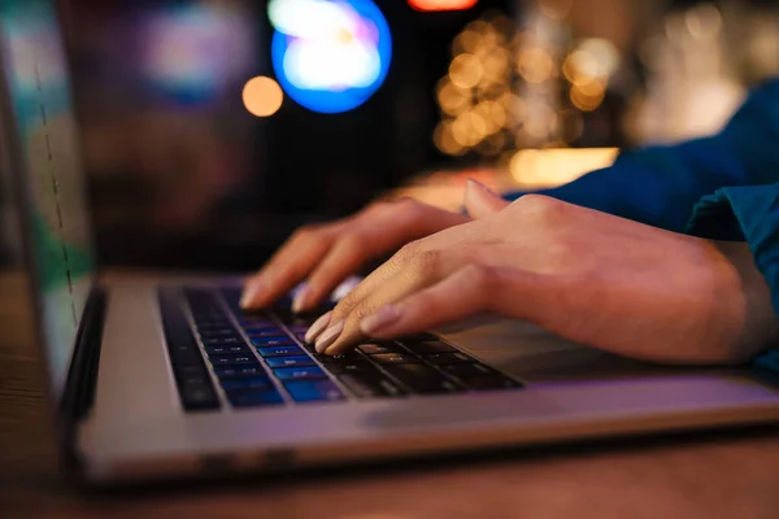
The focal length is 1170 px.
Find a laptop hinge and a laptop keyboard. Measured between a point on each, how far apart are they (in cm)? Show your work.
Laptop hinge: pixel (82, 374), depth ≈ 43.9 cm
Laptop keyboard: pixel (295, 365), depth ≈ 44.3 cm
Difference across the image ≈ 8.0 cm
Depth difference = 44.3 − 43.9 = 0.4 cm
Distance = √(difference across the image² + depth difference²) = √(8.0² + 0.4²) = 8.0 cm
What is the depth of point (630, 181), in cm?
59.4
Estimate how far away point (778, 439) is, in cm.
39.2
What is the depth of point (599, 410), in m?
0.385
